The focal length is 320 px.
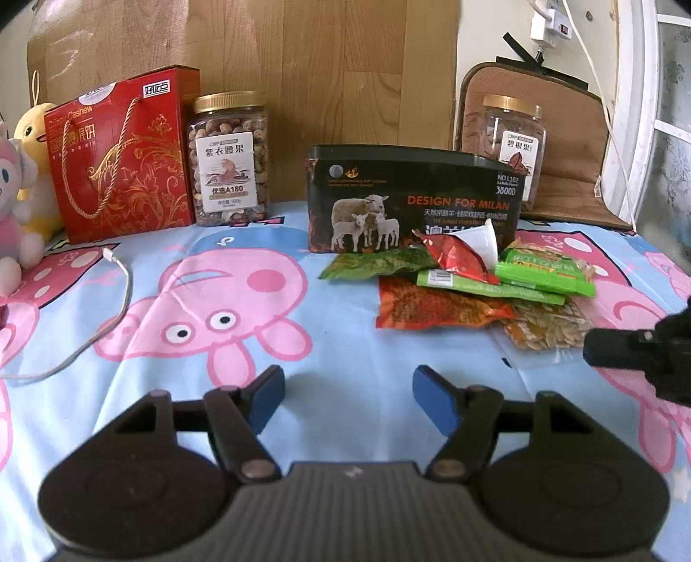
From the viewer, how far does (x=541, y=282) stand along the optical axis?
0.592ft

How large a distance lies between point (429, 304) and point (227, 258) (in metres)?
0.18

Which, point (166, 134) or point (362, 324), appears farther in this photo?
point (166, 134)

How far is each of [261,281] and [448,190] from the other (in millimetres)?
168

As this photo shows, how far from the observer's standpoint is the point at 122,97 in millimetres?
231

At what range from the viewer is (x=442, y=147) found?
46.2 cm

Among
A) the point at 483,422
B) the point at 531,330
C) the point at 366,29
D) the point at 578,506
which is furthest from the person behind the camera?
the point at 366,29

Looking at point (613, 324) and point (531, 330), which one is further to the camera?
point (613, 324)

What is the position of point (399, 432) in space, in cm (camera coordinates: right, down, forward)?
(2.1, 6.1, 13.5)

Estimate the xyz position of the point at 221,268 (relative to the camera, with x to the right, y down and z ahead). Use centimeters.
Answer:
(-10.8, -2.4, 24.9)

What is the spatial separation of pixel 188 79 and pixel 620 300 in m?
0.51

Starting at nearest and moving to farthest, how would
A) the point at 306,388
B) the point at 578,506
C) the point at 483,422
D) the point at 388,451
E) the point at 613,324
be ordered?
the point at 578,506, the point at 483,422, the point at 388,451, the point at 306,388, the point at 613,324

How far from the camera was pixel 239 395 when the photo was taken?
3.88 inches

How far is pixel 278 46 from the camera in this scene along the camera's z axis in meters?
0.34

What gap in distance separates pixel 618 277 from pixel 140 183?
54.8cm

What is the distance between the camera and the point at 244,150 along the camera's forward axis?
0.30 metres

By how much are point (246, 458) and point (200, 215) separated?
33.0cm

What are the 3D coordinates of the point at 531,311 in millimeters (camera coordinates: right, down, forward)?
(117, 9, 188)

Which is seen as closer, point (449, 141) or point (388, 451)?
point (388, 451)

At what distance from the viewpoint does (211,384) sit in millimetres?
151

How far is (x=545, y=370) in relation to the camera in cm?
16.3

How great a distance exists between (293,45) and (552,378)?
1.576 feet

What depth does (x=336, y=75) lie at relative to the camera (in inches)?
14.84
